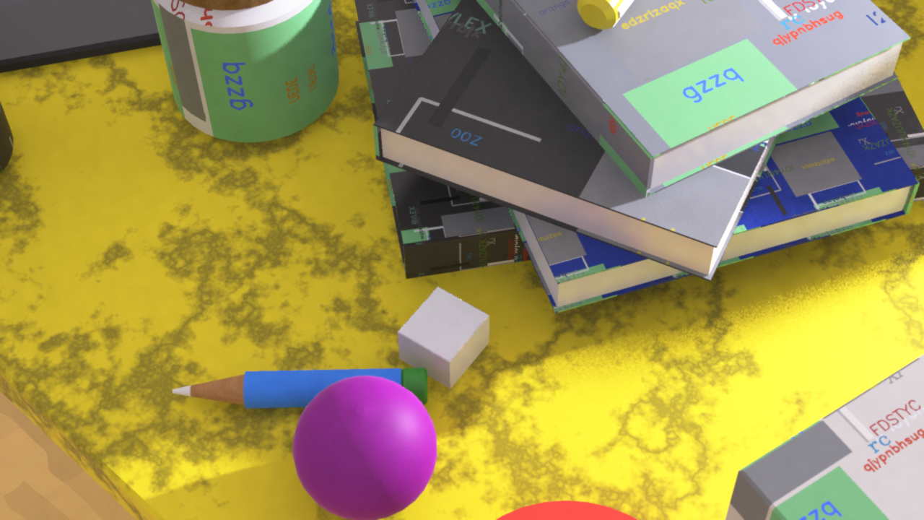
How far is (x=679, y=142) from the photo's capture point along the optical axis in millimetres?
594

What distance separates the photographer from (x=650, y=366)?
0.641 meters

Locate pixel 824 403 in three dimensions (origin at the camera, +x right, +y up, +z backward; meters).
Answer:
(0.153, -0.061, -0.629)

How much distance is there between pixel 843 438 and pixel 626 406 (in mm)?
258

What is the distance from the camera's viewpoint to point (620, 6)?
0.623m

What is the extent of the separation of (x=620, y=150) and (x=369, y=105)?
0.560 feet

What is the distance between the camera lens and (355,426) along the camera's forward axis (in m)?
0.560

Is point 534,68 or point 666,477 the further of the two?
point 534,68

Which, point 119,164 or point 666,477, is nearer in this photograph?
point 666,477

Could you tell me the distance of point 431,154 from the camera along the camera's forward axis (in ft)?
2.090

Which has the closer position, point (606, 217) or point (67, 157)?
point (606, 217)

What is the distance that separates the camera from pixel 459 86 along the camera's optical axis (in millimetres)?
649

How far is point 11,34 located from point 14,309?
0.558 ft

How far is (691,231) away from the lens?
1.962 feet

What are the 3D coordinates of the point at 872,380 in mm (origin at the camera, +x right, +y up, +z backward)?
(175, -51, -636)

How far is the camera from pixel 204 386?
0.624m

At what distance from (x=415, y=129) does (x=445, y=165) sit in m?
0.020
